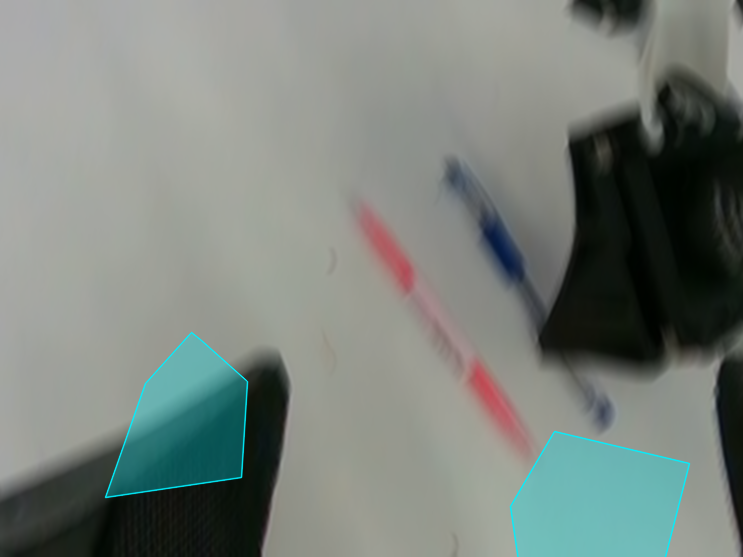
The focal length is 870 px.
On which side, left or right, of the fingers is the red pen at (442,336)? left
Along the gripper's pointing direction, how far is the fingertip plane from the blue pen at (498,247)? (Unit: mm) 205
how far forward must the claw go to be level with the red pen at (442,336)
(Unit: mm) 150
